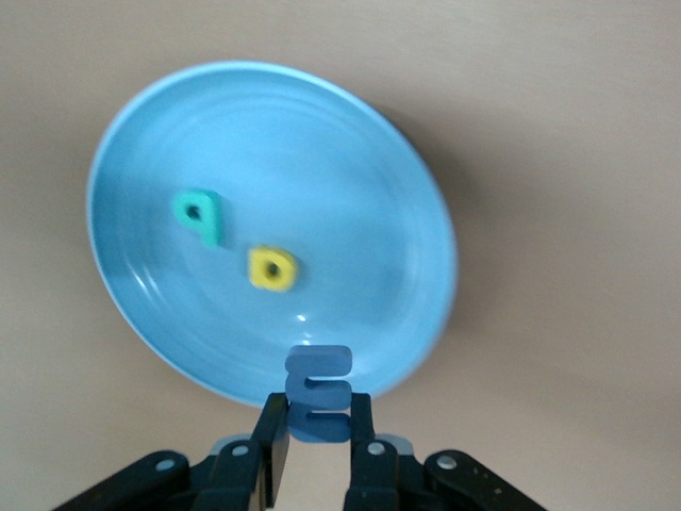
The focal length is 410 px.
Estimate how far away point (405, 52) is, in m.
0.19
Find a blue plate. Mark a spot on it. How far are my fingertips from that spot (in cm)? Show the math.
Where the fingertips would meet: at (317, 416), depth ≈ 16.4 cm
Blue plate: at (313, 178), depth ≈ 21.5 cm
Forward = object depth - fingertip depth = 21.5 - 16.4 = 5.1 cm
Right of the fingertips ≈ -0.5 cm
Down from the fingertips ≈ -10.5 cm
Straight-line distance = √(forward² + right² + down²) = √(5.1² + (-0.5)² + (-10.5)²) = 11.7 cm
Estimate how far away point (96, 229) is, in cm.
22.3
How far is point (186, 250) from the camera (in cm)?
24.3
